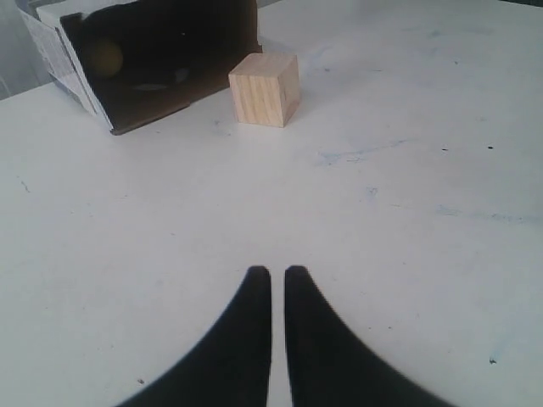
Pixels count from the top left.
(1) Find the depth of the spot at pixel (x=394, y=103).
Solution: 19.4in
(2) Find the depth of the spot at pixel (x=221, y=206).
Solution: 14.8in
(3) Find the depth of the spot at pixel (x=43, y=194).
Solution: 16.6in
(4) Find the depth of the spot at pixel (x=17, y=195).
Solution: 16.7in
(5) Find the depth of the spot at pixel (x=314, y=261).
Solution: 12.2in
(6) Find the depth of the spot at pixel (x=225, y=97).
Solution: 22.0in
(7) What is the depth value of the spot at pixel (x=196, y=280)?
Solution: 12.2in
(8) Quick check: how far is the spot at pixel (x=43, y=194) from the spot at pixel (x=221, y=206)?
Solution: 7.4in
